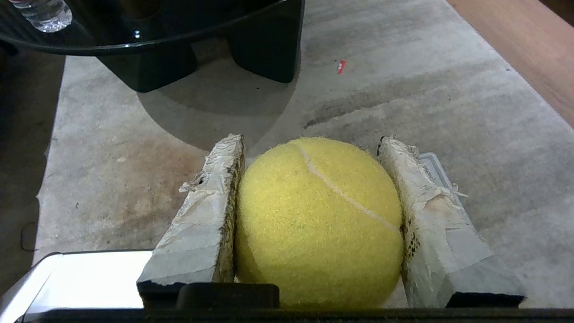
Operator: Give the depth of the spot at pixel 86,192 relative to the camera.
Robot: Roughly 82.9 cm.
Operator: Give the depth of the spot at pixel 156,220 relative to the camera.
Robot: Roughly 77.0 cm.
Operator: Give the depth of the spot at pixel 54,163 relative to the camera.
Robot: Roughly 88.7 cm.
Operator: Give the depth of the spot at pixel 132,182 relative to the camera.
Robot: Roughly 83.1 cm.
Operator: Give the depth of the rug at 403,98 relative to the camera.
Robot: Roughly 89.5 cm.
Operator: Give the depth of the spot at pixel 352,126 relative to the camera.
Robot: Roughly 86.0 cm.
